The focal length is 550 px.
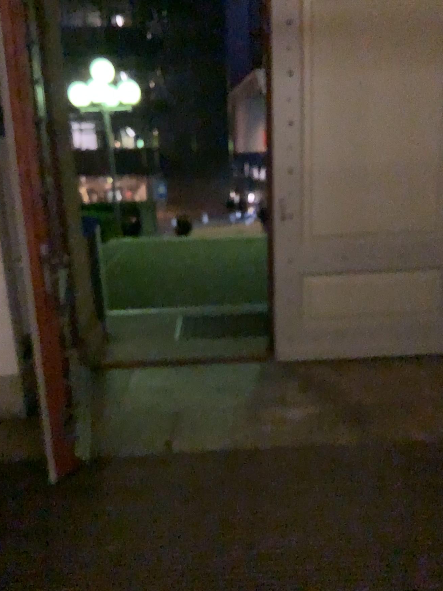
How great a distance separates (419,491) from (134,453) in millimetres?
1417

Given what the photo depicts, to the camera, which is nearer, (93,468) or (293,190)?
(93,468)

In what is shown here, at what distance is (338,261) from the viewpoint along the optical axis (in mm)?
3880

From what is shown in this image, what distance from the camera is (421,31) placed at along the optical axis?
353 cm

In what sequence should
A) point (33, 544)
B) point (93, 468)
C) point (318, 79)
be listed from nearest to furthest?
1. point (33, 544)
2. point (93, 468)
3. point (318, 79)

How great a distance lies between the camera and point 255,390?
3608mm

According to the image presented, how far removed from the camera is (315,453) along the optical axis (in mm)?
2808

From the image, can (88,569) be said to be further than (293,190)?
No

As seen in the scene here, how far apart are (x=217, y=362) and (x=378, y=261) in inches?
54.6

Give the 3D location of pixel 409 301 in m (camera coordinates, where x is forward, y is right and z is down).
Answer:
(3.96, 1.36, 0.05)

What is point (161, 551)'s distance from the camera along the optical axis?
2163 mm

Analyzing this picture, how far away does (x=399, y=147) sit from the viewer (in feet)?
12.1

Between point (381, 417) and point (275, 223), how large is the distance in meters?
1.49

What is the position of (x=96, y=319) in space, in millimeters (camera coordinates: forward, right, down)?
(4449, -1015, 194)

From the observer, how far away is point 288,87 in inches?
142

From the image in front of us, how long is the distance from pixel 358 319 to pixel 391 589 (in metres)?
2.26

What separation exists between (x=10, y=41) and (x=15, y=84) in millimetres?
163

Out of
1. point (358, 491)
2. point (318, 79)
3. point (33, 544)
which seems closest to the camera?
point (33, 544)

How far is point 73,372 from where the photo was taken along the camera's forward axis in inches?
149

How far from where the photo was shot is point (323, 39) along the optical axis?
3534mm

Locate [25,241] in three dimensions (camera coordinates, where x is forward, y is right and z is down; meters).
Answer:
(2.39, -0.85, -0.24)

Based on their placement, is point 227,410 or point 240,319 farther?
point 240,319

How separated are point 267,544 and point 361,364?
6.57 ft
